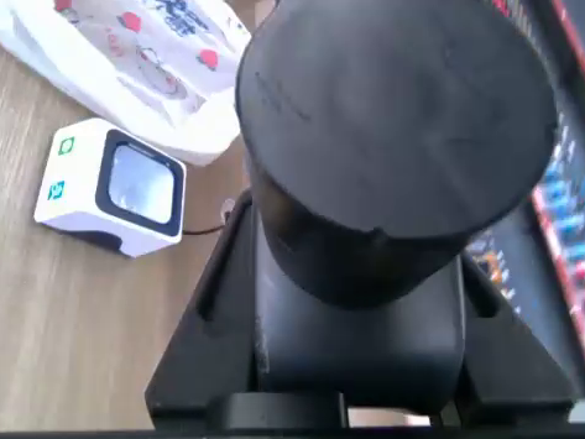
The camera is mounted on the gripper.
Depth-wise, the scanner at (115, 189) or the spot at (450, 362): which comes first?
spot at (450, 362)
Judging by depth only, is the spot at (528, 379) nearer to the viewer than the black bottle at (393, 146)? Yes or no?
No
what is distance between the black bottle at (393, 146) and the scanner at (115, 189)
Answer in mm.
354
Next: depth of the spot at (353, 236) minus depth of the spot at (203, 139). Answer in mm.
-470
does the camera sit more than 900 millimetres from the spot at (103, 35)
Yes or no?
No
